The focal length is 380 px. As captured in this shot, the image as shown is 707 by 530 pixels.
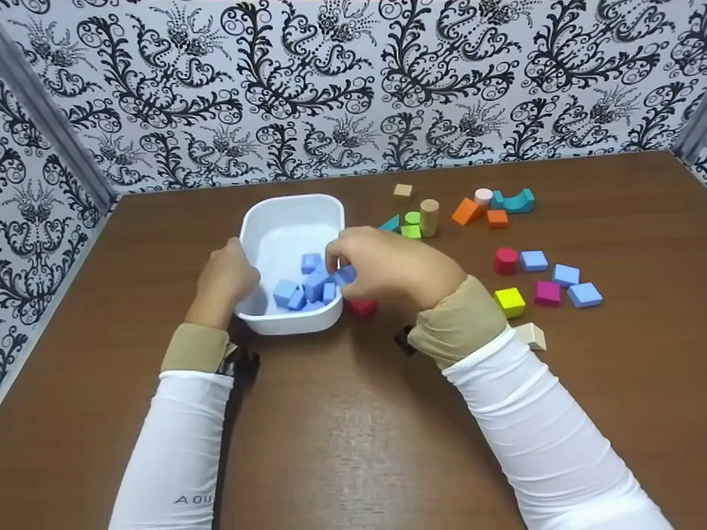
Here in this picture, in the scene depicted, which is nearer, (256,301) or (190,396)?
(190,396)

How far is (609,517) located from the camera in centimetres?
31.7

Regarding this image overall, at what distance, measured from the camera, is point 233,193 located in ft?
2.730

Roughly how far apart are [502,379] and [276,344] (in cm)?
30.4

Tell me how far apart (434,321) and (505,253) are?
275mm

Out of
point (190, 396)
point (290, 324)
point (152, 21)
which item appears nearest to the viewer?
point (190, 396)

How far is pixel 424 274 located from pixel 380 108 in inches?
17.10

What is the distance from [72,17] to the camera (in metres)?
0.575

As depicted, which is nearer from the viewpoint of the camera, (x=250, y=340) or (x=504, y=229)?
(x=250, y=340)

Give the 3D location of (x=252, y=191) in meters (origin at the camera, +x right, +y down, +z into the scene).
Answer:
(-0.221, -0.162, 0.834)

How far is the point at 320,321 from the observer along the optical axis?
0.524 m

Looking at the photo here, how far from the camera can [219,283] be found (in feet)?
1.595

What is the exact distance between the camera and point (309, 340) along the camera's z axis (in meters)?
0.539

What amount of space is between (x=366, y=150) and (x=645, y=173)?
0.526 meters

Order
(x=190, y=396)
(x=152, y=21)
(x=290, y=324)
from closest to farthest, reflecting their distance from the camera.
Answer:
(x=190, y=396), (x=290, y=324), (x=152, y=21)

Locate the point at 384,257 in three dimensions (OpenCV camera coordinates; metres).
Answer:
(0.032, -0.008, 0.399)

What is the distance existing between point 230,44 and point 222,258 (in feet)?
1.145

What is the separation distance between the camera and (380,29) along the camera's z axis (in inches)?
23.19

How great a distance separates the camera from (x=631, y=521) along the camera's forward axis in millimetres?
318

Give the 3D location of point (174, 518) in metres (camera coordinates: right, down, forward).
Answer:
(-0.166, 0.234, 0.353)

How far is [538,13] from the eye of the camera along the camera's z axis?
0.586m

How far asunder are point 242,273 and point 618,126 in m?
0.757
